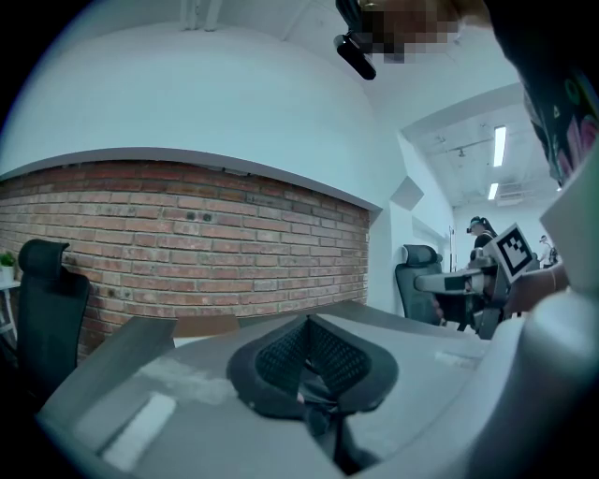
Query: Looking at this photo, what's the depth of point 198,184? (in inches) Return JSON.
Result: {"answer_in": 20.1}
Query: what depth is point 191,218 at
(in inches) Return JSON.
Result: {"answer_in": 19.5}
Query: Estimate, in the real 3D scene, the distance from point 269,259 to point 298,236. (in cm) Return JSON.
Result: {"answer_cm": 19.2}
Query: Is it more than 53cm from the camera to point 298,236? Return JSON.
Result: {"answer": true}
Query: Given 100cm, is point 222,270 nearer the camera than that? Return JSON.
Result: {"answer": true}
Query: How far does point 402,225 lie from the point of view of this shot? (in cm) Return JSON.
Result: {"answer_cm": 94.2}
